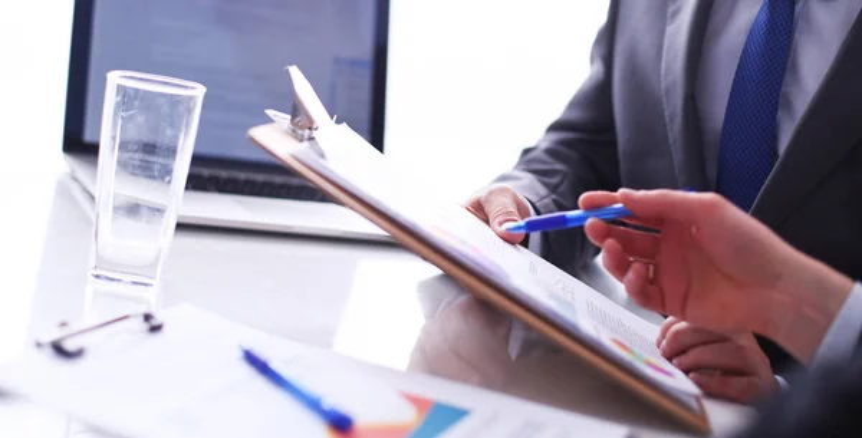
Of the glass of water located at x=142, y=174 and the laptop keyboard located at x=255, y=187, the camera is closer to the glass of water.
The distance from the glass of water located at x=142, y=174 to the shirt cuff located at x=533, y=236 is 14.2 inches.
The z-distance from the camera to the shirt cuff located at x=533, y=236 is 44.6 inches.
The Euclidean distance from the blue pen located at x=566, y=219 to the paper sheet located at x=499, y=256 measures 2.7 inches.
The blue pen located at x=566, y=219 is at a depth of 34.7 inches.
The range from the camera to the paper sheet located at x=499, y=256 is 32.9 inches.
